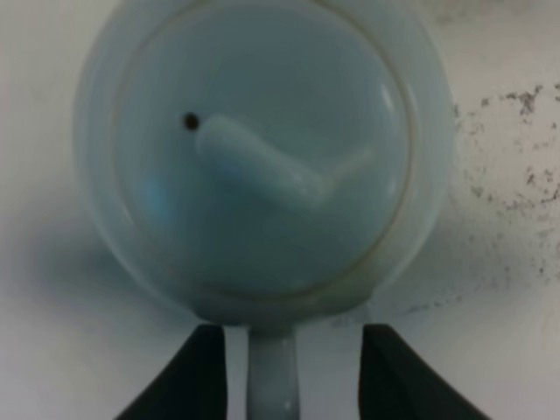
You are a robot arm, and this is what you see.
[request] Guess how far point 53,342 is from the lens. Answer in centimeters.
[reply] roughly 17.5 cm
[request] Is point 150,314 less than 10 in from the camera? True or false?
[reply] true
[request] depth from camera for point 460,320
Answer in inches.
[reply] roughly 6.6 in
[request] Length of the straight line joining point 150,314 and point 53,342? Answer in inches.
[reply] roughly 1.3 in
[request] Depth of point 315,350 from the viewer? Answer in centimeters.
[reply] roughly 17.3 cm
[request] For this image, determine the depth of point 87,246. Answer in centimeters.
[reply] roughly 16.8 cm
